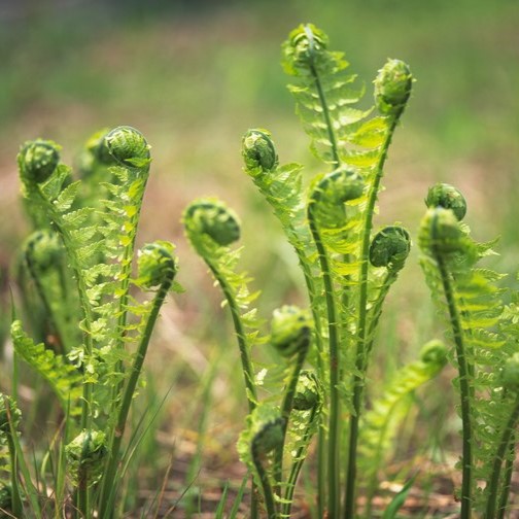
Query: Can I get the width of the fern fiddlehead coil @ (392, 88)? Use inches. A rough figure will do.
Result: Probably around 1 in.
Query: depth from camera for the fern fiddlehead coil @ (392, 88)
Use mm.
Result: That's 839 mm.
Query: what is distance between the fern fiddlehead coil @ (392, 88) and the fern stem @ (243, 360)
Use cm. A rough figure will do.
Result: Roughly 22 cm in a straight line.
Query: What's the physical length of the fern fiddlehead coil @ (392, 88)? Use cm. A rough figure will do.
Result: around 4 cm
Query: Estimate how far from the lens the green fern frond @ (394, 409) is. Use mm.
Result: It's 1133 mm away.
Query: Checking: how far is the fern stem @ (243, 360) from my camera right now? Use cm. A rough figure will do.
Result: About 85 cm from the camera.
